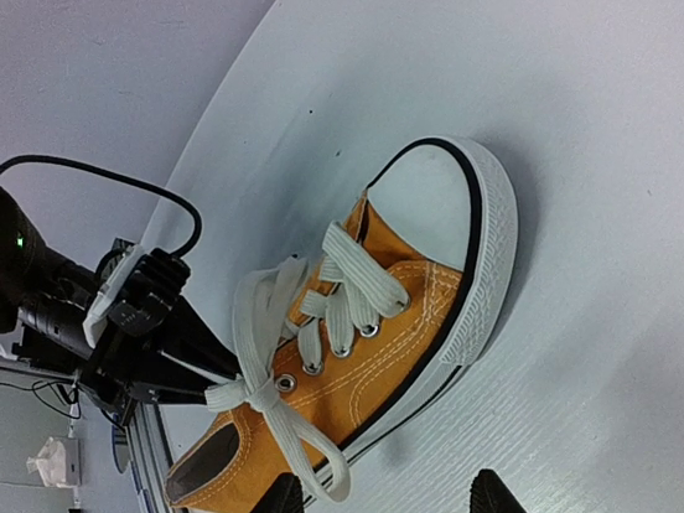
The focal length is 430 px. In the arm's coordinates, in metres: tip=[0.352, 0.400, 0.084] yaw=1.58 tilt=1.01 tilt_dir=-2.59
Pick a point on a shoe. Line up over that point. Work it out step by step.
Shoe: at (348, 346)
Spot straight below the gripper: (525, 455)
Gap right in the picture ≈ -0.057 m
Gap up in the picture ≈ 0.048 m
Picture right, in the arm's axes = (cos(yaw), sin(yaw)) = (cos(1.58), sin(1.58)) = (-0.009, 1.000)
Picture up, in the arm's axes = (-sin(yaw), cos(yaw)) = (-1.000, -0.009)
Move = gap right × picture right + gap up × picture up = -0.057 × (-0.009, 1.000) + 0.048 × (-1.000, -0.009) = (-0.047, -0.057) m
Goal = tip + move = (0.352, 0.400) + (-0.047, -0.057) = (0.305, 0.343) m
Length of the move = √((-0.047)² + (-0.057)²) = 0.074 m
Lined up before the move (within 0.02 m)? 0.074 ≥ 0.02, so no
